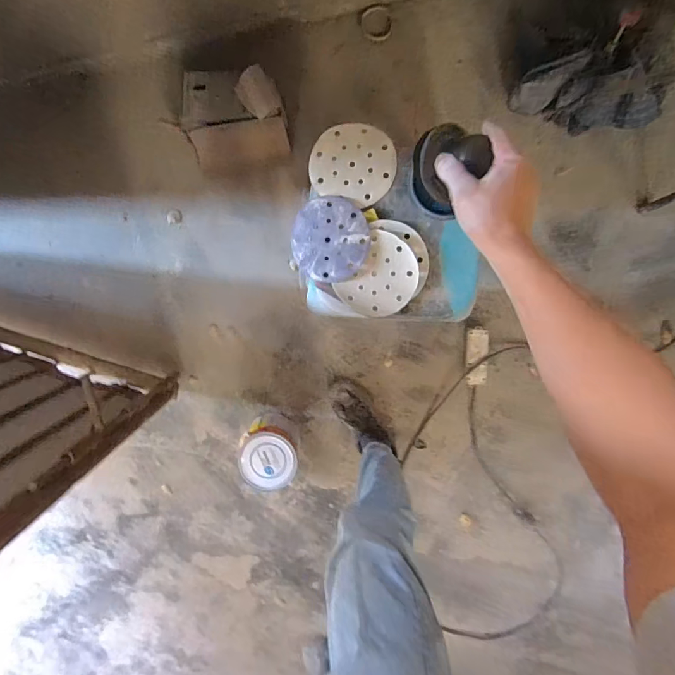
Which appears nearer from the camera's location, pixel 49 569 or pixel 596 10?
pixel 596 10

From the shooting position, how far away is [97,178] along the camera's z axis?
1153 mm

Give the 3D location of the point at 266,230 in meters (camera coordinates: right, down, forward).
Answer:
(-0.208, -0.312, 1.195)

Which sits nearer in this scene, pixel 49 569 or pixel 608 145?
pixel 608 145

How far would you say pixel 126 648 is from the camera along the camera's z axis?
141.7 centimetres

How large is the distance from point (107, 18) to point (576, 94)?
3.617 ft

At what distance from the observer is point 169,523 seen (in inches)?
52.94

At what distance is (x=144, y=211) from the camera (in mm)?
1169

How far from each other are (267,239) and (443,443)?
769 millimetres

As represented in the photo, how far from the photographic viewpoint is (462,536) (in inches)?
53.98

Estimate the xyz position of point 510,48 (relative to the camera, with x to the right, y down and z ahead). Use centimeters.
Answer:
(43.3, -73.6, 106.0)

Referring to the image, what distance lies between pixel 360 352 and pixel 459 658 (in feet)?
3.586

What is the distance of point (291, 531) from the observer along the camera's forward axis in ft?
4.511

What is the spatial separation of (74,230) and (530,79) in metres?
1.274

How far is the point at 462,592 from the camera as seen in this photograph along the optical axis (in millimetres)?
1391

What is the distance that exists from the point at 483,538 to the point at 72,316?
138.2cm

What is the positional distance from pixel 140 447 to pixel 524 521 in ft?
3.760

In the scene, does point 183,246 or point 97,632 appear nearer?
point 183,246

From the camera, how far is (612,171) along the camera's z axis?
3.667 ft

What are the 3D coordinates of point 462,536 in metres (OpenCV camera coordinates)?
(0.361, 0.579, 1.370)

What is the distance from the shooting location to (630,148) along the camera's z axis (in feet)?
3.600
